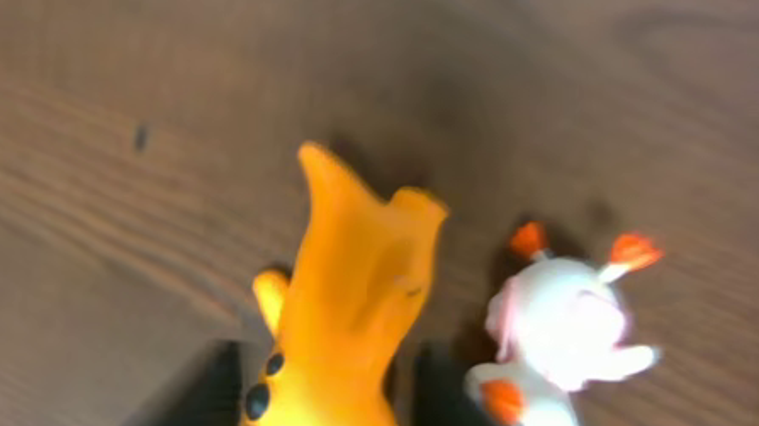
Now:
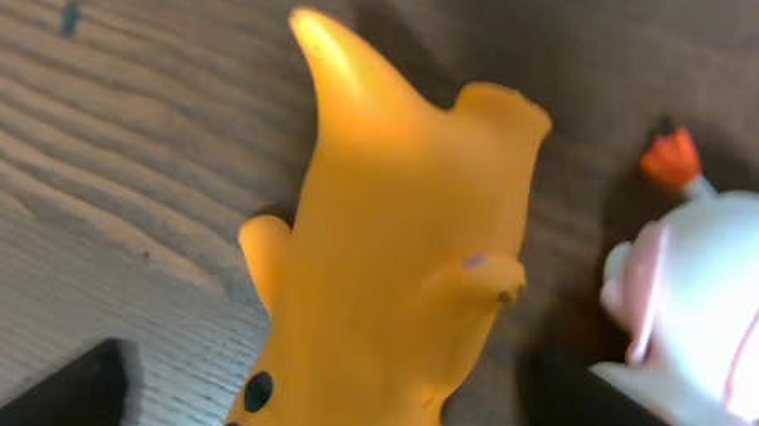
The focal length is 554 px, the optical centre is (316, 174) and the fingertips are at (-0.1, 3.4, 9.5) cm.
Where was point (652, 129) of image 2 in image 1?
[517, 222]
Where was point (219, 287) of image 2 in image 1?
[238, 323]
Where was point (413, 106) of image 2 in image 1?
[366, 203]
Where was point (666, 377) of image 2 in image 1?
[516, 366]
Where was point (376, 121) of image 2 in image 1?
[345, 212]
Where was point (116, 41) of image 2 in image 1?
[173, 153]
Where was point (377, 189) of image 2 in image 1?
[345, 248]
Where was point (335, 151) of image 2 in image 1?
[321, 230]
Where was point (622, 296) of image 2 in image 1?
[496, 323]
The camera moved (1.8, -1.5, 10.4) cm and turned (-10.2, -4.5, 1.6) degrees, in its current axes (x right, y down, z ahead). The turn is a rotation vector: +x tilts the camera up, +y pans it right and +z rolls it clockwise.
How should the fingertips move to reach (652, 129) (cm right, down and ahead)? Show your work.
Same point in image 1: (517, 222)
Lens distortion: small
Without the rotation = (517, 222) rotated by (10.2, 4.5, -1.6) degrees = (568, 117)
Disparity in x = 568 - 652 = -84 px
Pixels from centre = 568 - 316 = 252 px
Depth = (focal length * move right - pixels from centre * move ahead) / disparity = (554 * 1.8 - 252 * 10.4) / (-84) = (997.2 - 2620.8) / (-84) = -1623.6 / (-84) = 19.3 cm
Right of the camera ~ 11.9 cm
Down from the camera ~ -1.6 cm
Offset = (right, down, depth) - fingertips = (11.9, -1.6, 19.3) - (-0.1, 3.4, 9.5) = (12.0, -5.0, 9.8) cm
If I closed now, would that point be between the fingertips? no
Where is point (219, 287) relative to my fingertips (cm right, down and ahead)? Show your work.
Same point in image 1: (238, 323)
Lens distortion: small
Without the rotation = (238, 323) rotated by (10.2, 4.5, -1.6) degrees = (286, 222)
Disparity in x = 286 - 219 = 67 px
Pixels from centre = 286 - 316 = -30 px
Depth = (focal length * move right - pixels from centre * move ahead) / disparity = (554 * 1.8 - (-30) * 10.4) / 67 = (997.2 - (-312)) / 67 = 1309.2 / 67 = 19.5 cm
Right of the camera = (x - centre x) * depth / focal length = (219 - 316) * 19.5 / 554 = -3.4 cm
Down from the camera = (y - centre y) * depth / focal length = (287 - 174) * 19.5 / 554 = 4.0 cm
Offset = (right, down, depth) - fingertips = (-3.4, 4.0, 19.5) - (-0.1, 3.4, 9.5) = (-3.3, 0.6, 10.0) cm
If I closed now, would that point be between the fingertips? no
